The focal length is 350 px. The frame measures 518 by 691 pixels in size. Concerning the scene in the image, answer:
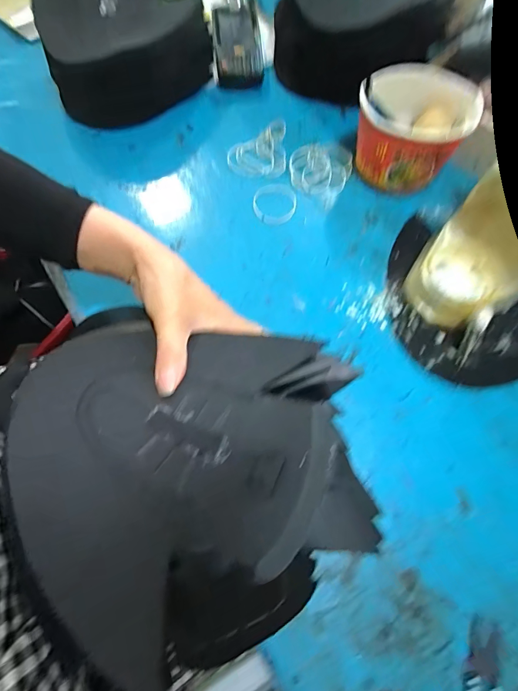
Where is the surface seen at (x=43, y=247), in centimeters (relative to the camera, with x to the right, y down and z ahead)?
(-16.9, -7.7, 27.3)

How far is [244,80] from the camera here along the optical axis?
503 mm

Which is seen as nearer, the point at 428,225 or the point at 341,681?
the point at 341,681

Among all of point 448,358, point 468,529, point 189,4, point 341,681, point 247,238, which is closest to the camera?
point 341,681

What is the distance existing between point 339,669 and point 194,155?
53.9 centimetres

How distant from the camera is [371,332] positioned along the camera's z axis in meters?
0.357

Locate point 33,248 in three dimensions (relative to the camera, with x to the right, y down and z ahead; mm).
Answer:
(-178, -76, 276)

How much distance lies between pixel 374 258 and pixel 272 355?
0.710 feet

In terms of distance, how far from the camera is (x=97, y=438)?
0.643ft

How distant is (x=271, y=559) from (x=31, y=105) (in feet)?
2.079

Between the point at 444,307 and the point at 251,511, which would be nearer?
the point at 251,511

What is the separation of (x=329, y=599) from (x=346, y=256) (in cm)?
32.4

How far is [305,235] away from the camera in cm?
40.5

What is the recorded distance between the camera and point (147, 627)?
14.9 cm

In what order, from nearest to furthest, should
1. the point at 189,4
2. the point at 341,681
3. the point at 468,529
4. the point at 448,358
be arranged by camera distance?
the point at 341,681 → the point at 468,529 → the point at 448,358 → the point at 189,4

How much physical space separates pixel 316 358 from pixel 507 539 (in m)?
0.224

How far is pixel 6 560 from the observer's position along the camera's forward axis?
172 mm

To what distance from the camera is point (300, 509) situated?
17.2 centimetres

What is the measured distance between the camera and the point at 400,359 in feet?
1.122

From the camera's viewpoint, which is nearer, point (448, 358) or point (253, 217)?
point (448, 358)

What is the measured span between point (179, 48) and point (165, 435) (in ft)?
1.561

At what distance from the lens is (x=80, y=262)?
0.275 metres

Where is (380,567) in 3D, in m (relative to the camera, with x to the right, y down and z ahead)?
(0.095, 0.175, 0.275)
